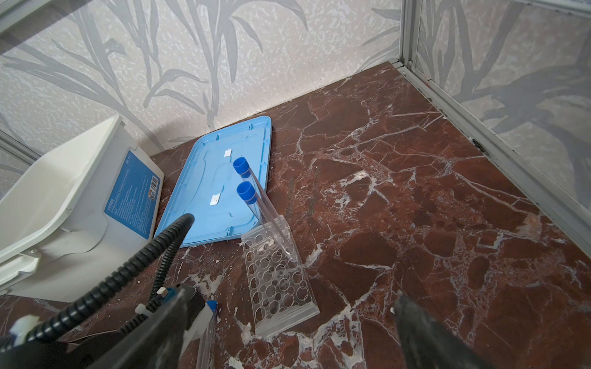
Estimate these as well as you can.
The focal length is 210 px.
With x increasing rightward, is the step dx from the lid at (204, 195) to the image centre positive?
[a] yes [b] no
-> a
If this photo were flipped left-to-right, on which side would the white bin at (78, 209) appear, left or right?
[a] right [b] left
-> a
